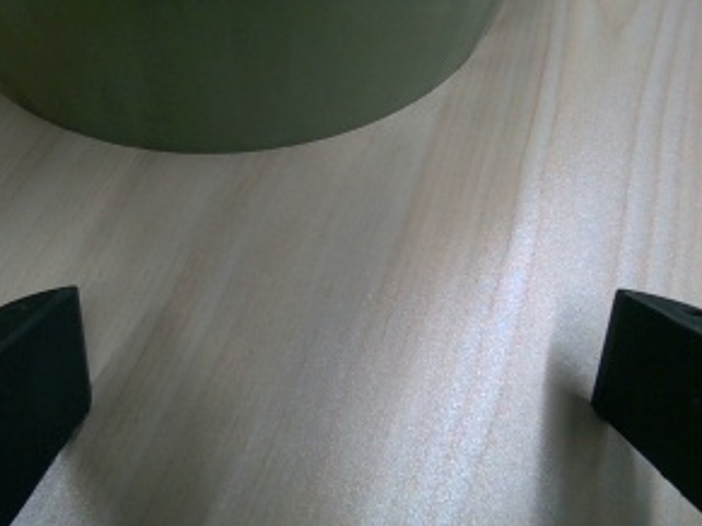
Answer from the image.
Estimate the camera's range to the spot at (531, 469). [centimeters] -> 9.6
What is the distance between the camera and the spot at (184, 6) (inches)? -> 3.2
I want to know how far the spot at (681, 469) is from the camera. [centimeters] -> 7.5
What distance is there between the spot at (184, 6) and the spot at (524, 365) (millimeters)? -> 88
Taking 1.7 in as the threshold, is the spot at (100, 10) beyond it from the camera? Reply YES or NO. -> YES.
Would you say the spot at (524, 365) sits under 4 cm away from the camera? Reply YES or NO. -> NO.
